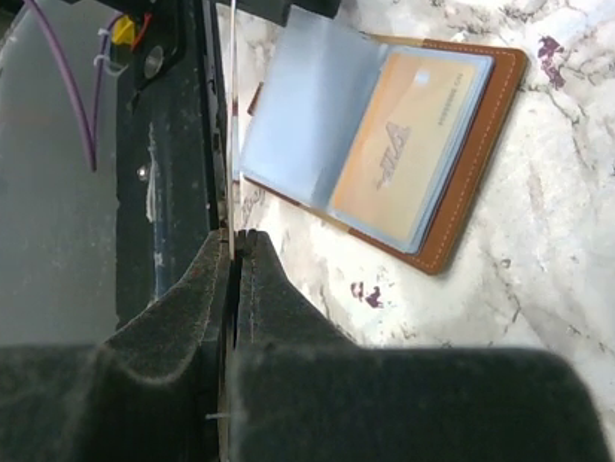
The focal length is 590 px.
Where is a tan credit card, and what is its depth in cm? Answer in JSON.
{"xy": [404, 134], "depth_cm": 27.9}
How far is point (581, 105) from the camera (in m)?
0.23
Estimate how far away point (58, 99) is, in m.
0.71
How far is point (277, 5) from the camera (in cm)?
27.6
